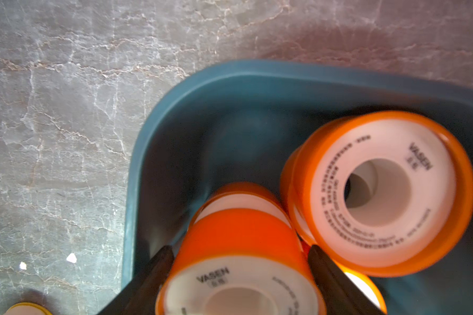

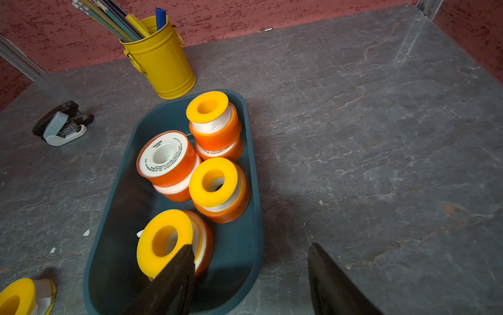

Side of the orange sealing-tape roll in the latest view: left.
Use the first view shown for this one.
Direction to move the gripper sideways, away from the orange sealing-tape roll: left.
